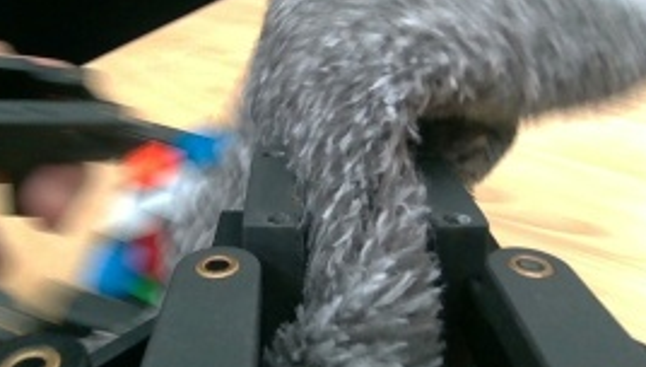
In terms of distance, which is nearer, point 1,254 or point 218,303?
point 218,303

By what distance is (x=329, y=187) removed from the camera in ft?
0.255

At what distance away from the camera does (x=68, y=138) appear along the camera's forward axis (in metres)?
0.160

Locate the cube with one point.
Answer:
(143,213)

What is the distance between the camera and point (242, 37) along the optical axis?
0.512m

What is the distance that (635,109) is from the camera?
0.344m

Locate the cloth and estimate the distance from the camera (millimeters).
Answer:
(394, 131), 78 millimeters

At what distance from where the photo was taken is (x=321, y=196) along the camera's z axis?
7.8 centimetres

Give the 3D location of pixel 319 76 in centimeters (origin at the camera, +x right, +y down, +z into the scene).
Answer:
(-0.1, -1.8, 8.6)

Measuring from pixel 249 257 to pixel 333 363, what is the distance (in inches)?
0.69

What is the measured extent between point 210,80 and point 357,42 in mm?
382

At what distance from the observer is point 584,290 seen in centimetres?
6.8

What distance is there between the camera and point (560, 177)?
0.303 m

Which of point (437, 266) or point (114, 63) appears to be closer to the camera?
point (437, 266)

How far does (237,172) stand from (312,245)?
1.13 inches

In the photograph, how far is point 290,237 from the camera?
75mm

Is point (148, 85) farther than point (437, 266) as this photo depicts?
Yes

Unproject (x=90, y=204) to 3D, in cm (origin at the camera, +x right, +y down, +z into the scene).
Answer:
(-15.1, 1.3, 33.5)
